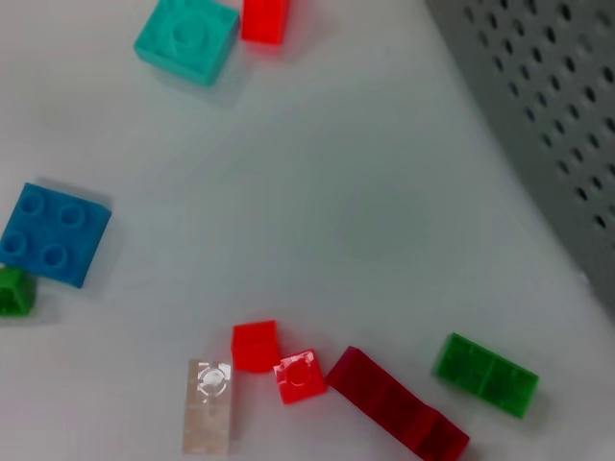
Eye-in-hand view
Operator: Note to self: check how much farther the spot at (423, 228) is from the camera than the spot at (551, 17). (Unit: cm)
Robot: roughly 6.8 centimeters
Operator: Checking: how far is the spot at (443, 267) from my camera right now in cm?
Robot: roughly 21.8 centimeters
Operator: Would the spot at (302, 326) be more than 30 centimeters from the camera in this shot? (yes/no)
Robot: no
